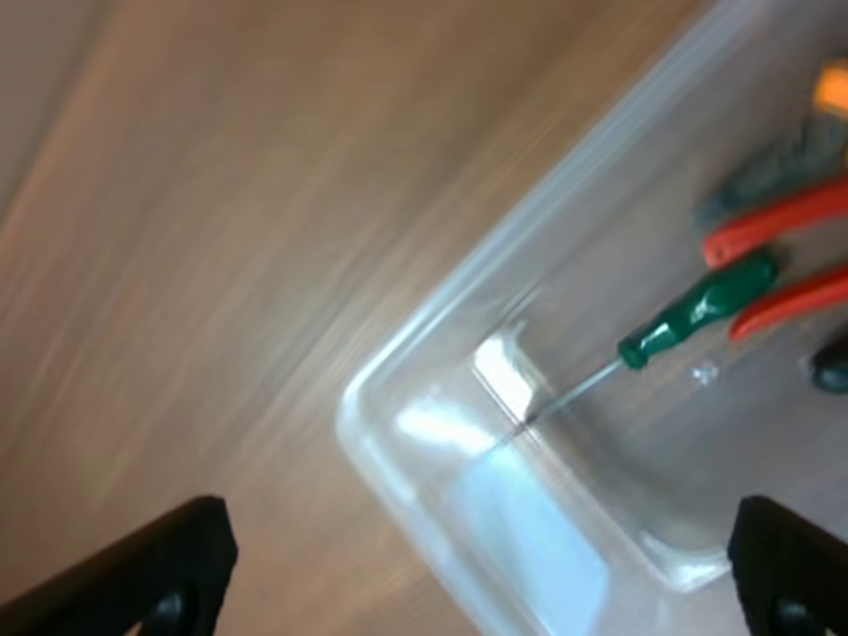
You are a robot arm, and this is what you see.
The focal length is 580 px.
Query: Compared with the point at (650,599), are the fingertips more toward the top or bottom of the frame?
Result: The fingertips are closer to the top edge than the point at (650,599).
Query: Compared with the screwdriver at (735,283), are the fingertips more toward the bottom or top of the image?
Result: The fingertips are nearer the bottom of the image than the screwdriver at (735,283).
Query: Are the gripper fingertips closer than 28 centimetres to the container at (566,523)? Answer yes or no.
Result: yes
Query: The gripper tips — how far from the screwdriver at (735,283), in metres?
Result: Around 0.168 metres to the screwdriver at (735,283).
